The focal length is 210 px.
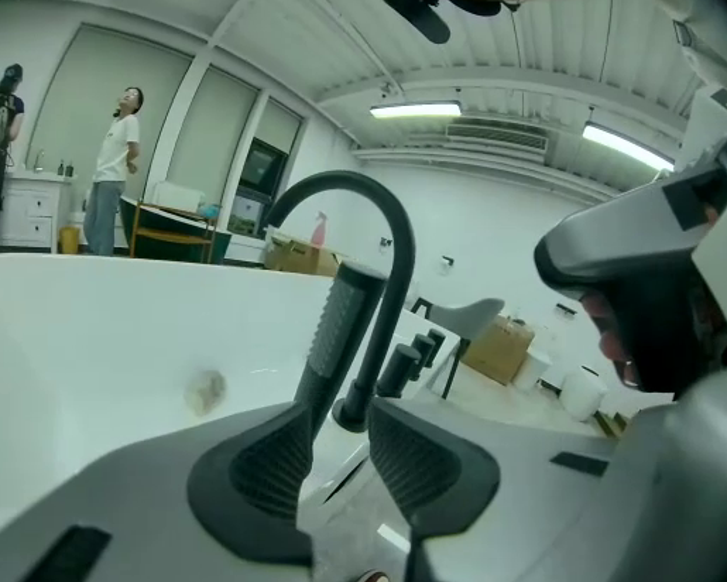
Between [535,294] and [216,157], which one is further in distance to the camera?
[535,294]

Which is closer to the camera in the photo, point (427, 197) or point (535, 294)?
point (535, 294)

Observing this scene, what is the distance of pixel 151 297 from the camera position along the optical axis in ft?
1.479

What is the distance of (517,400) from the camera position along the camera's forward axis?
1.703 meters

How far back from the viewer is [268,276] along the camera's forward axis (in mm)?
814

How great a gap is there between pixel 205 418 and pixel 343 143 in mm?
4229

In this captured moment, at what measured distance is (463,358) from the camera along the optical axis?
2.202m

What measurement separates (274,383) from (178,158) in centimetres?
274.6

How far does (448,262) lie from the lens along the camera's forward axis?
10.034 ft

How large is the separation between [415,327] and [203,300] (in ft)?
2.763

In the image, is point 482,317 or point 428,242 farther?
point 428,242

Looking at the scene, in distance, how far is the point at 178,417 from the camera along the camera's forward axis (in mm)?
451

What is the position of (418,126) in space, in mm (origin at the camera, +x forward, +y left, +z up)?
(2702, -852, 2406)

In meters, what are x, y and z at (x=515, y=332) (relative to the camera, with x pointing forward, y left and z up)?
(1.925, -1.546, -0.400)

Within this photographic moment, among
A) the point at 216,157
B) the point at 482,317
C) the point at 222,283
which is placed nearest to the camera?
the point at 222,283

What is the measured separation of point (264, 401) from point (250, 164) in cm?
306.5

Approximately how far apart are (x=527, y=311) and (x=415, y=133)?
9.834 ft

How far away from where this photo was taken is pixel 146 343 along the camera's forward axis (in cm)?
44.0

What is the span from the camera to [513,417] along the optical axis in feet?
4.571

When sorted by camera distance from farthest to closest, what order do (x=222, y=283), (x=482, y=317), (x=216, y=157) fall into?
1. (x=216, y=157)
2. (x=482, y=317)
3. (x=222, y=283)

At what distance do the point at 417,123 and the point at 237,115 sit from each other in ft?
8.009

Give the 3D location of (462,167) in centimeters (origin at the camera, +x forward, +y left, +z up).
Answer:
(285.1, -149.4, 183.4)

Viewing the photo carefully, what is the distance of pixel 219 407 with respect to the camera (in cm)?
56.0
